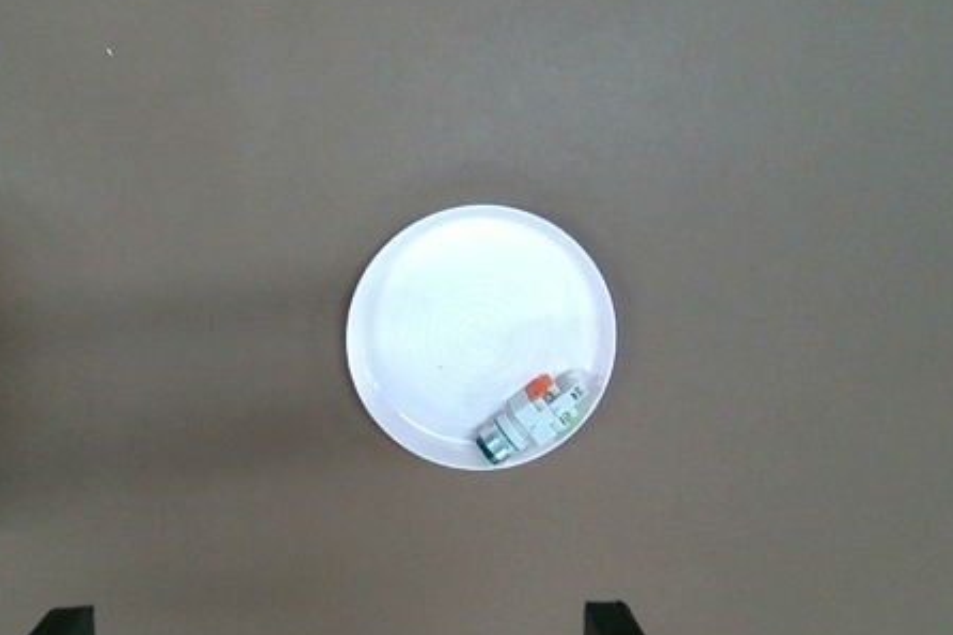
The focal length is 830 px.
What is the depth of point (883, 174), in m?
0.558
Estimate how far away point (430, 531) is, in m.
0.608
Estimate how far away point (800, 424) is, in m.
0.589
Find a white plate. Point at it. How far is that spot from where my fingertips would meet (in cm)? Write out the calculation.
Where the fingertips would meet: at (341, 618), depth ≈ 16.4 cm
White plate: at (483, 298), depth ≈ 57.7 cm
Ahead = object depth - fingertip depth = 57.7 - 16.4 = 41.3 cm
Right of the fingertips ≈ 7.2 cm
Down from the fingertips ≈ -7.3 cm
Total distance = sqrt(ahead^2 + right^2 + down^2) = sqrt(41.3^2 + 7.2^2 + (-7.3)^2) = 42.6 cm
